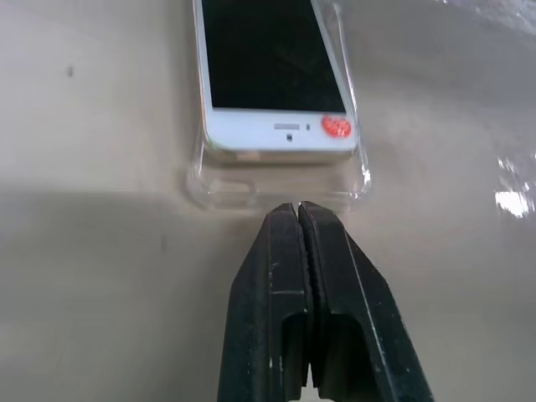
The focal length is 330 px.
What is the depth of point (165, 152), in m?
0.108
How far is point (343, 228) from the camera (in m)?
0.075
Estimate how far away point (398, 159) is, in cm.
13.1
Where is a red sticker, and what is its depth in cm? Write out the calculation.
Location: (337, 127)
Edge pixels: (322, 127), (351, 127)
Size in the image = 351 - 322 = 29 px
True size ~ 1.1 cm
Distance = focal length * true size / size in the image = 330 * 1.1 / 29 = 12.5 cm
